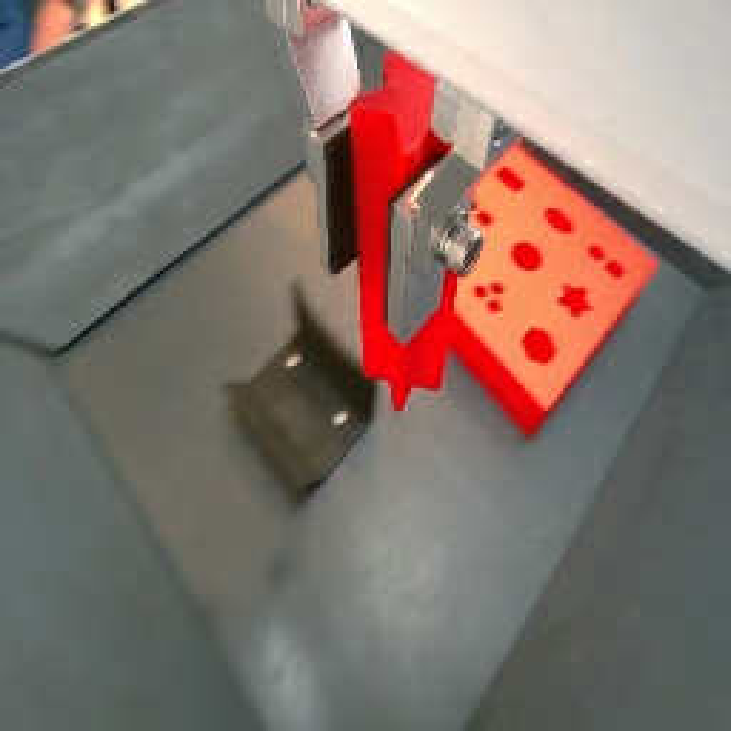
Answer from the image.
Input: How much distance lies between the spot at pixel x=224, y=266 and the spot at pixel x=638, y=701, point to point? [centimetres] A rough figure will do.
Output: I'd say 53 cm.
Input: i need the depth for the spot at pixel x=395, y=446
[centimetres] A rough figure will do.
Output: 48 cm from the camera.
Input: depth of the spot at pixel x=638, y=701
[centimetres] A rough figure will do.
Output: I'd estimate 31 cm.
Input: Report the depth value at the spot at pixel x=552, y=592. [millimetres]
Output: I'd say 407 mm.
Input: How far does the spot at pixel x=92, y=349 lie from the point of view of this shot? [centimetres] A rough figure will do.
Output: Close to 51 cm.
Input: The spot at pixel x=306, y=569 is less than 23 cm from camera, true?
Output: Nope
